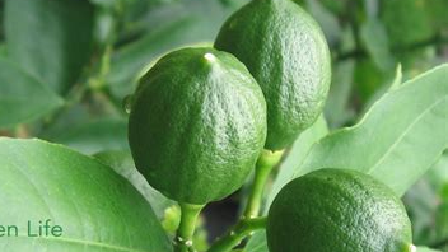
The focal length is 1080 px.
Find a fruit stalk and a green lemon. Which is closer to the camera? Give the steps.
Fruit stalk: pixel (261, 181), depth ~ 31.0 cm
Green lemon: pixel (281, 61), depth ~ 28.1 cm
Comparison: 28.1 < 31.0
Answer: green lemon
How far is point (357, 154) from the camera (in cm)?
31.0
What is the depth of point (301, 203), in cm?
26.9
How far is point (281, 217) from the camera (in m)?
0.27
